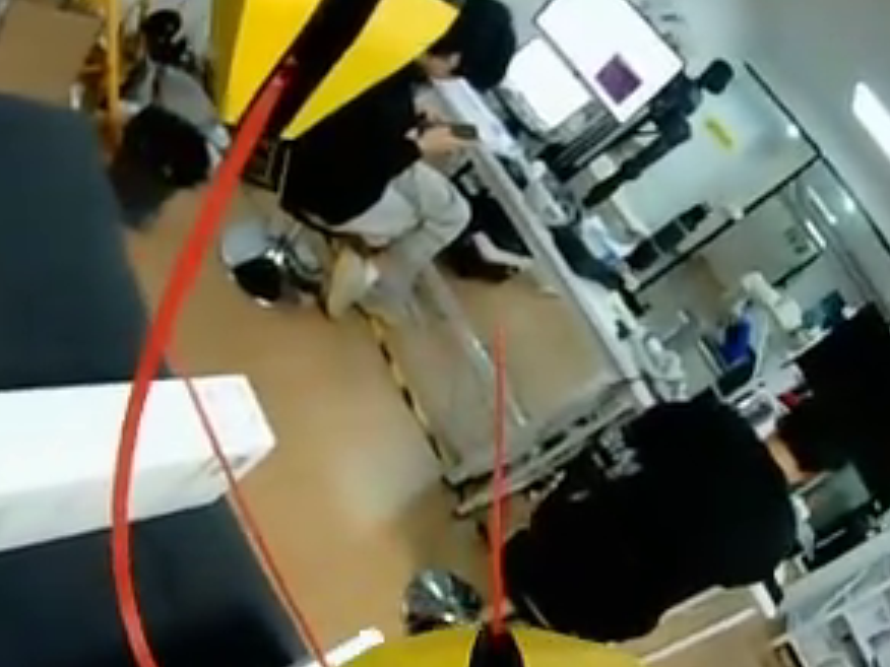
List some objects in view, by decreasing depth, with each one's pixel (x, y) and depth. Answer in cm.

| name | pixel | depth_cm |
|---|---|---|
| computer monitor | [544, 89] | 237.5 |
| white desk | [541, 443] | 204.9 |

